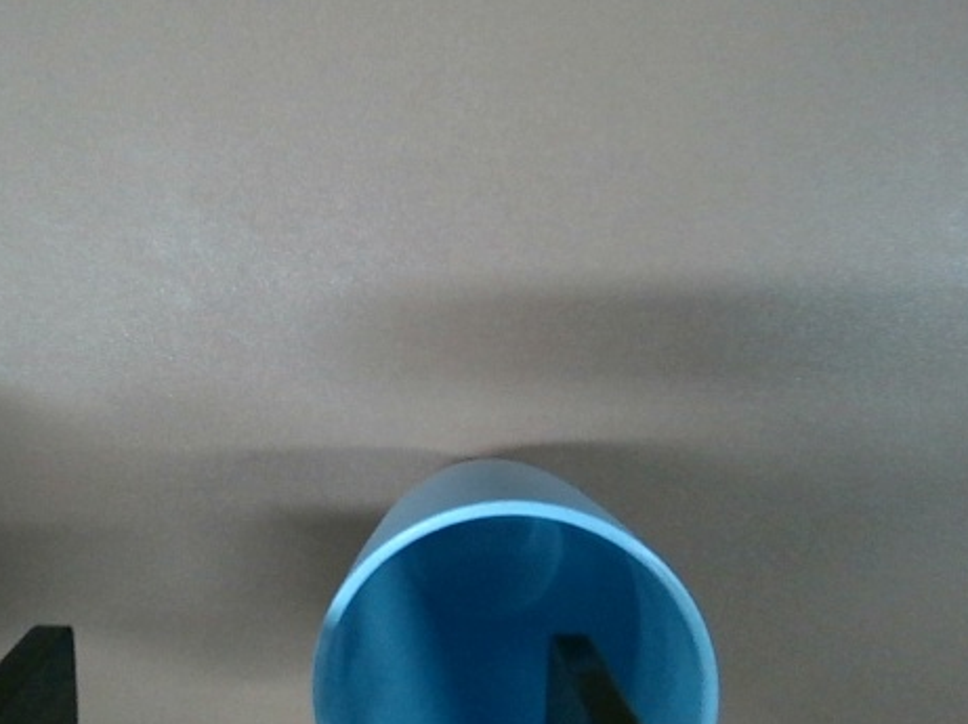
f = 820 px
Aiming the tool tip at the cup @ (484, 699) without moving forward requires 4.3 cm right and 3.3 cm down.
Only counting the approach direction, the cup @ (484, 699) is forward of the fingertip plane by 5.7 cm.
